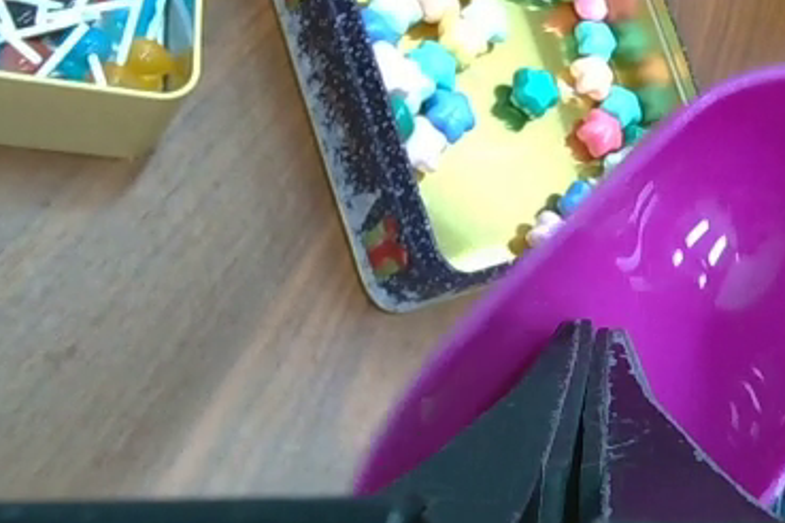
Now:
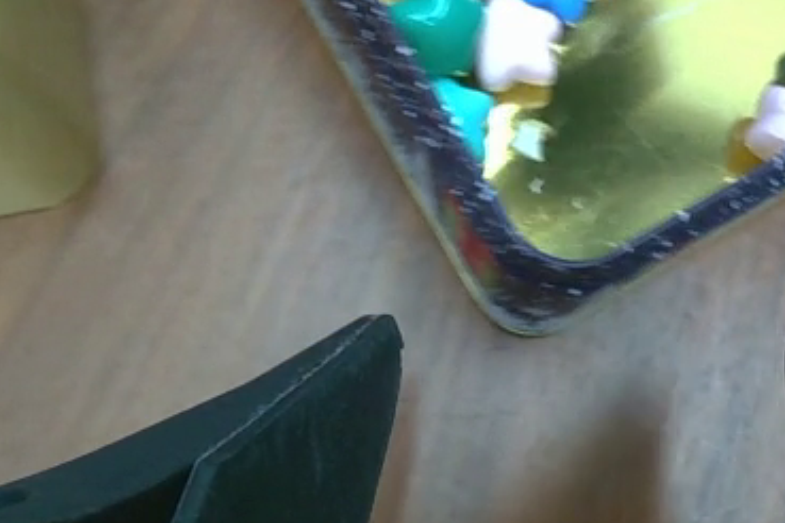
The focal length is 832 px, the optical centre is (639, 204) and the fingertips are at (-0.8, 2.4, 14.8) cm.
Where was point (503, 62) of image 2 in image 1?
[414, 155]
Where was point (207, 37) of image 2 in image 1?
[235, 82]
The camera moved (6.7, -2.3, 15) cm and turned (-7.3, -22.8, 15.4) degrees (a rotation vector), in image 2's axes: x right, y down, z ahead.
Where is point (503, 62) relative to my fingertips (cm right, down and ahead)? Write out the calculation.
Match in image 1: (414, 155)
Lens distortion: small
Without the rotation = (414, 155) rotated by (7.3, 22.8, -15.4) degrees = (728, 67)
Disparity in x = 728 − 503 = 225 px
Pixels from centre = 728 − 639 = 89 px
Depth = (focal length × move right − pixels from centre × move ahead) ÷ disparity = (832 × 6.7 − 89 × 15) ÷ 225 = (5574.4 − 1335) ÷ 225 = 4239.4 ÷ 225 = 18.8 cm
Right of the camera = (x − centre x) × depth ÷ focal length = (503 − 639) × 18.8 ÷ 832 = -3.1 cm
Down from the camera = (y − centre y) × depth ÷ focal length = (62 − 204) × 18.8 ÷ 832 = -3.2 cm
Offset = (right, down, depth) − fingertips = (-3.1, -3.2, 18.8) − (-0.8, 2.4, 14.8) = (-2.3, -5.6, 4.0) cm
Between the fingers? no
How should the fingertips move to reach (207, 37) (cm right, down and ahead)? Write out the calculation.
Match in image 1: (235, 82)
Lens distortion: small
Without the rotation = (235, 82) rotated by (7.3, 22.8, -15.4) degrees = (558, 51)
Disparity in x = 558 − 207 = 351 px
Pixels from centre = 558 − 639 = -81 px
Depth = (focal length × move right − pixels from centre × move ahead) ÷ disparity = (832 × 6.7 − (-81) × 15) ÷ 351 = (5574.4 − (-1215)) ÷ 351 = 6789.4 ÷ 351 = 19.3 cm
Right of the camera = (x − centre x) × depth ÷ focal length = (207 − 639) × 19.3 ÷ 832 = -10.0 cm
Down from the camera = (y − centre y) × depth ÷ focal length = (37 − 204) × 19.3 ÷ 832 = -3.9 cm
Offset = (right, down, depth) − fingertips = (-10.0, -3.9, 19.3) − (-0.8, 2.4, 14.8) = (-9.2, -6.3, 4.5) cm
Between the fingers? no
